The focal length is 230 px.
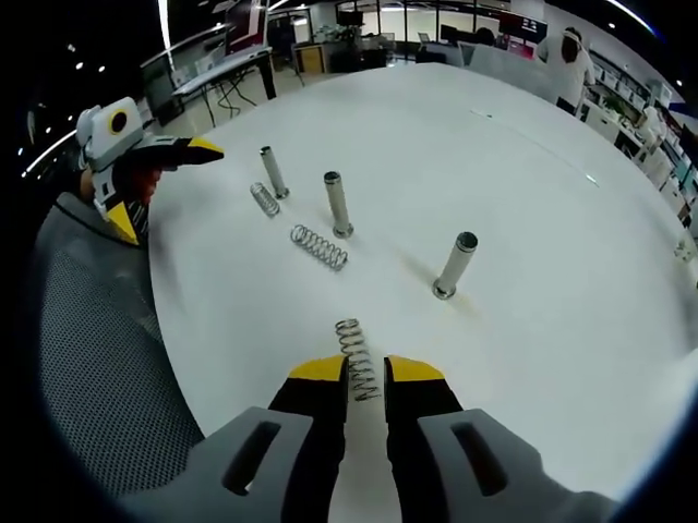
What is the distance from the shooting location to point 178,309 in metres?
0.164

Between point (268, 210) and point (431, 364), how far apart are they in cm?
19.6

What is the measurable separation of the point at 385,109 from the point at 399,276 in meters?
0.345

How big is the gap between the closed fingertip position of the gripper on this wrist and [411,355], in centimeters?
3.0

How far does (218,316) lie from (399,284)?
0.472 feet

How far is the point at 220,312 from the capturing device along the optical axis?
16.0 cm

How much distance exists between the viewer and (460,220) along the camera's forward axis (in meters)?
0.190

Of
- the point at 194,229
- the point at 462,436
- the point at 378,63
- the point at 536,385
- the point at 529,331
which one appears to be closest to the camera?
the point at 462,436

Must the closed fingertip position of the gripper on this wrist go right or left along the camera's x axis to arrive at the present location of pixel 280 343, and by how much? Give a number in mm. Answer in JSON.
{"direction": "left", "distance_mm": 56}

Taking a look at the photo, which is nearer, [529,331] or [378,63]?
[529,331]

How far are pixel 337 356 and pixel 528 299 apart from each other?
147 millimetres

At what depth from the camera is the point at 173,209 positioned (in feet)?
0.836

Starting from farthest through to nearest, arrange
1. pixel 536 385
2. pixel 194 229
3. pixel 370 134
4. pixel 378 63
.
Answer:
1. pixel 378 63
2. pixel 370 134
3. pixel 194 229
4. pixel 536 385

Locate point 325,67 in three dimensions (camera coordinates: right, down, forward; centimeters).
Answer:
(-62.1, -375.4, 333.9)

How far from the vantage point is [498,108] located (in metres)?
0.387

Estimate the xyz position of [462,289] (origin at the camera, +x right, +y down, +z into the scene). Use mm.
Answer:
(76, 22, 153)

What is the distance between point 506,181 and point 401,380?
0.253 m

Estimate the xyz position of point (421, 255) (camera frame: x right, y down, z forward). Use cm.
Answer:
(4.9, -0.3, 17.3)

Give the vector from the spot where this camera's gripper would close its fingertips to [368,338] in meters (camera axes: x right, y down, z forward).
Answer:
(0.003, -0.011, 0.015)

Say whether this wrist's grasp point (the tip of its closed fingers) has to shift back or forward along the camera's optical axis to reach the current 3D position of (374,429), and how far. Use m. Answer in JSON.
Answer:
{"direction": "back", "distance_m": 0.019}

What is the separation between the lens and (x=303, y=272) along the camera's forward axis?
17.4 cm

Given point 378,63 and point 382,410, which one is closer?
point 382,410

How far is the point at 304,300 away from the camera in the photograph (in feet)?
0.526

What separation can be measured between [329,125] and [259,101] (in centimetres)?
298.4

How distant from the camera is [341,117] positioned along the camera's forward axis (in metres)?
0.347

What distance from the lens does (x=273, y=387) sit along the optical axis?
12.6 centimetres

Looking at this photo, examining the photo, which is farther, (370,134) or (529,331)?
(370,134)
